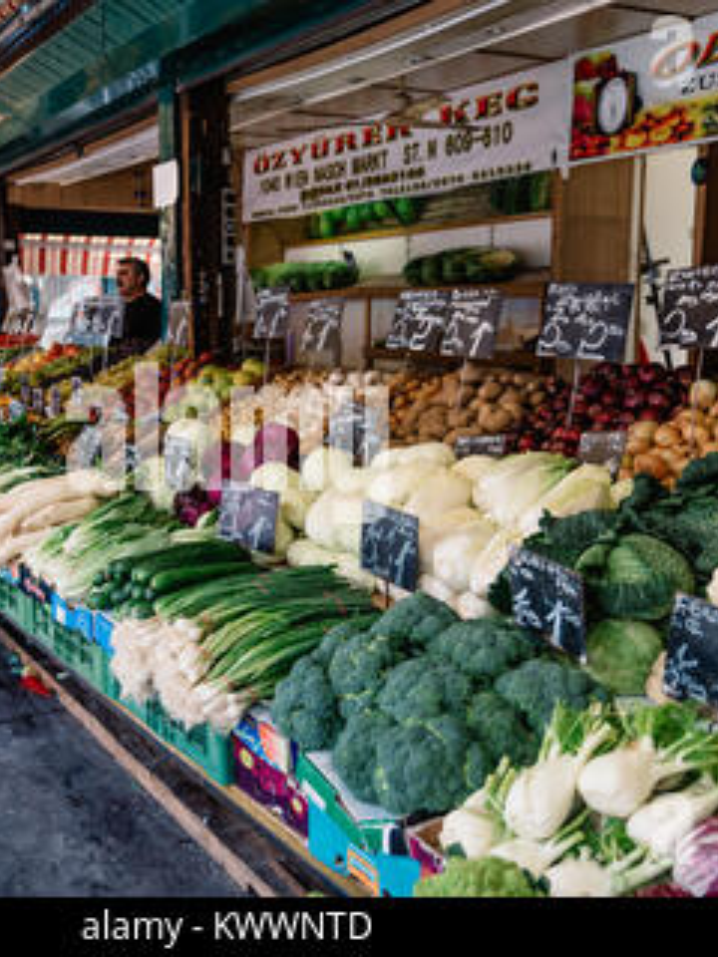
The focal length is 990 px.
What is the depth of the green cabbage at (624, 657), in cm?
213.1
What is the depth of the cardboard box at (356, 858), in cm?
207.6
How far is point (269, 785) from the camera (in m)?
2.500
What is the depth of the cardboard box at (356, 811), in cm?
208.2
